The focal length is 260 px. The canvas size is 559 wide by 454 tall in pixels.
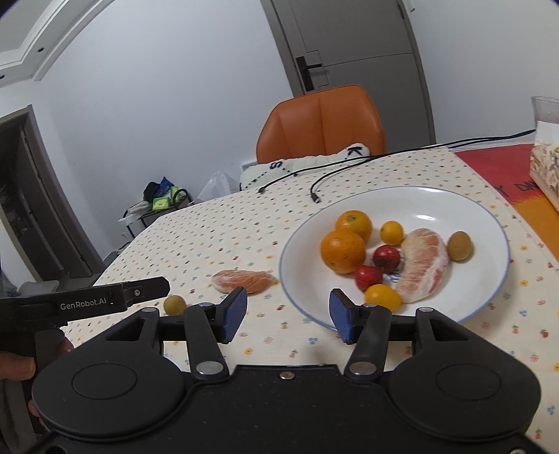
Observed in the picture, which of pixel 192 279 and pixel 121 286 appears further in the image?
pixel 192 279

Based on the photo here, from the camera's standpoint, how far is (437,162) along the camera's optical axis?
410 millimetres

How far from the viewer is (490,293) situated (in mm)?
130

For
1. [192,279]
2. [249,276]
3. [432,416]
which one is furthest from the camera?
[192,279]

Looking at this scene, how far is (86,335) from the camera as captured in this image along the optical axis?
27.9cm

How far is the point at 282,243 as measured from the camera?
0.34 metres

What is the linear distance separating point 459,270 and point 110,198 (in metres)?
2.69

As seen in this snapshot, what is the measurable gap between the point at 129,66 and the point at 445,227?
2.25m

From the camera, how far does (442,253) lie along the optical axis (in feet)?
0.65

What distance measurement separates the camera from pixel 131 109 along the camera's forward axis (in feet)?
5.41

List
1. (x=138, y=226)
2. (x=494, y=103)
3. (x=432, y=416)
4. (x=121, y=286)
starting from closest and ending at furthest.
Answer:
(x=432, y=416) < (x=121, y=286) < (x=494, y=103) < (x=138, y=226)

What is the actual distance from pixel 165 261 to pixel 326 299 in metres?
0.30

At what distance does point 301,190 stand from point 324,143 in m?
0.49

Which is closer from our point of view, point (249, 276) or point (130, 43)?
point (249, 276)

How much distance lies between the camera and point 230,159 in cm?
181.9

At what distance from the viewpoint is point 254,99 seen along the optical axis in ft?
5.17

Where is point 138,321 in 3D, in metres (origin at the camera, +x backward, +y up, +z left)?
(-0.077, -0.032, 0.052)

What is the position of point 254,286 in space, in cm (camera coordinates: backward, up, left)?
(-26.6, -5.8, 3.5)

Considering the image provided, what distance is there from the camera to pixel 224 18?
4.169 feet

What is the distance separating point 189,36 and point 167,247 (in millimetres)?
1704

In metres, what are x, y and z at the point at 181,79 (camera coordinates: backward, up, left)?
(-1.522, 1.079, 0.758)

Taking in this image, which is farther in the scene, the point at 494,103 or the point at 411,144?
the point at 411,144

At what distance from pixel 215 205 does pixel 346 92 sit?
23.10 inches
